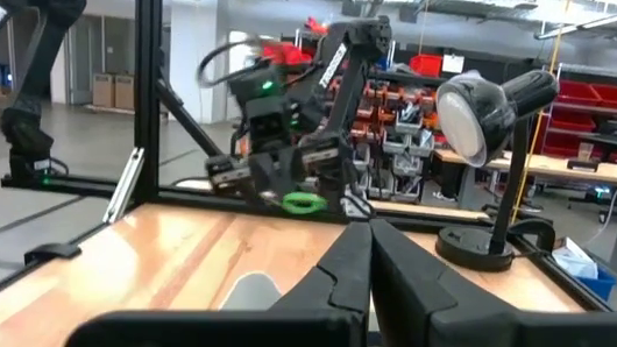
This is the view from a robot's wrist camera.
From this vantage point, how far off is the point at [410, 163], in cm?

227.0 cm

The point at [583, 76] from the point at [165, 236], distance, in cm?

549.4 cm

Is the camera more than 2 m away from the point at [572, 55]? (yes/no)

yes

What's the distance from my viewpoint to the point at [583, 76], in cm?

447.8 cm

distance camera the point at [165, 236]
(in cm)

61.2 cm

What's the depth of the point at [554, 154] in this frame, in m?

3.240 m

